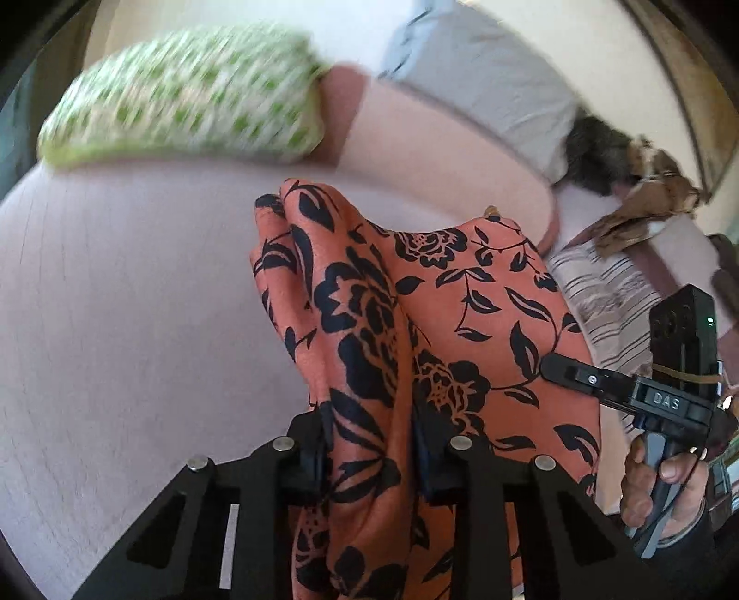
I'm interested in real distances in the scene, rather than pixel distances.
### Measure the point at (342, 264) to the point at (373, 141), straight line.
55.1 cm.

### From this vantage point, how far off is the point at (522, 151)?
68.4 cm.

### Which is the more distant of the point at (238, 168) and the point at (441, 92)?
The point at (441, 92).

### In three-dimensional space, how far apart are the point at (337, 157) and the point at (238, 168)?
21.2 cm.

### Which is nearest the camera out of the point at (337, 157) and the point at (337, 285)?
The point at (337, 285).

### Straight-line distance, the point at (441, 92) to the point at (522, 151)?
33.5 cm.

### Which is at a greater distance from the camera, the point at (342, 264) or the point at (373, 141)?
The point at (373, 141).

